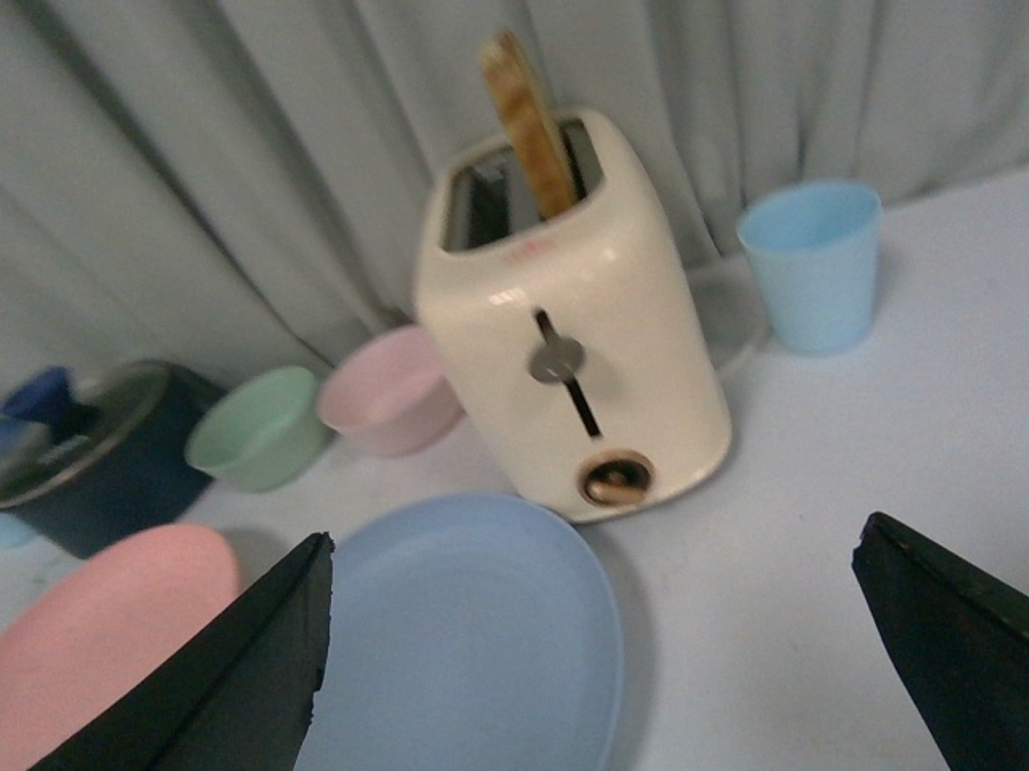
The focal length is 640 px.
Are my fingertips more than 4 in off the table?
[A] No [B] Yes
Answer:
B
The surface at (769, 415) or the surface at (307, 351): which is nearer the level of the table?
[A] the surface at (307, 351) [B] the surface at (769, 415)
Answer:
B
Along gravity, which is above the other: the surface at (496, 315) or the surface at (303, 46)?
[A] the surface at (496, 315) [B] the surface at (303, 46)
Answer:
B
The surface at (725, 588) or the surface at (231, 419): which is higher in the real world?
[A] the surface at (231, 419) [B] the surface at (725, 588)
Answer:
A
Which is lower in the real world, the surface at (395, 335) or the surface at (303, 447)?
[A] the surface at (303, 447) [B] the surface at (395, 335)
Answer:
A
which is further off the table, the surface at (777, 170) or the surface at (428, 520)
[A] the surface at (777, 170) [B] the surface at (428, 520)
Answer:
A
